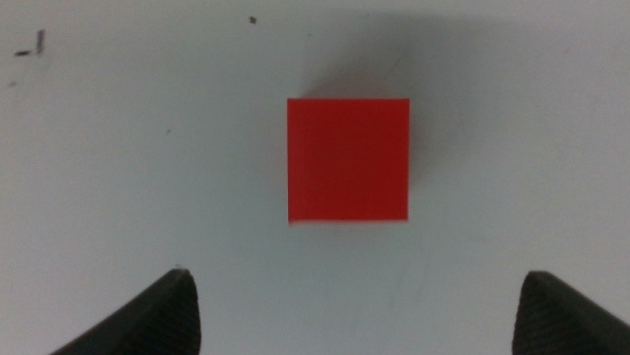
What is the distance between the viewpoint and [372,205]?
0.208 m

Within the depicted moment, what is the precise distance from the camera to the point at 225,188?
0.261 m

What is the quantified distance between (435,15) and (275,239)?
0.445 feet

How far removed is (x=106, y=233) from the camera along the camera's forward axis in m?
0.263

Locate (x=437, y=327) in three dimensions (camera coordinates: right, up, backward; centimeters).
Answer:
(6.3, -7.7, -26.7)

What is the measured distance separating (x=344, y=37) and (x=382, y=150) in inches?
3.00

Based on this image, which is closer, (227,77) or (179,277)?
(179,277)

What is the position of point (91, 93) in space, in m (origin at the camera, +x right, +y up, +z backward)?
(-0.109, 0.041, -0.257)

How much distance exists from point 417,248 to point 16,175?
203 millimetres

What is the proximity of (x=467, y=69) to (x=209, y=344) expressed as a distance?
19.0cm

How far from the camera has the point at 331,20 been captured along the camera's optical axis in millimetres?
254

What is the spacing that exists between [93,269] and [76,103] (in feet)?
0.273

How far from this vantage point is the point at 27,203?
262 mm

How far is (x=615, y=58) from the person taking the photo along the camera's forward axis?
25.5cm

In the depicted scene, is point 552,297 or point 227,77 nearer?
point 552,297

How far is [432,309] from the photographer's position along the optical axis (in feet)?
0.875

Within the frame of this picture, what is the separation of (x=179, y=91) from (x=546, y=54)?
181 millimetres

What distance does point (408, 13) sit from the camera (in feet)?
0.831

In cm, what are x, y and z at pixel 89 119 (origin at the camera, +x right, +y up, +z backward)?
(-11.1, 2.9, -25.8)

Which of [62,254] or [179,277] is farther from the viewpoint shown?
[62,254]

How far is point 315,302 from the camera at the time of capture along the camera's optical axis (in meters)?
0.267
